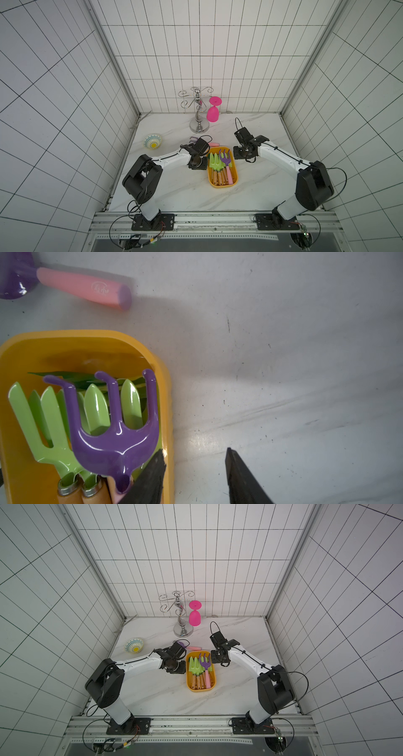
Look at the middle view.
Input: Do you know how far the fingertips are from the rake located at (113,444), in inches? No need to be exact. Use a full sentence.
Output: Right now, the rake located at (113,444) is 3 in from the gripper tips.
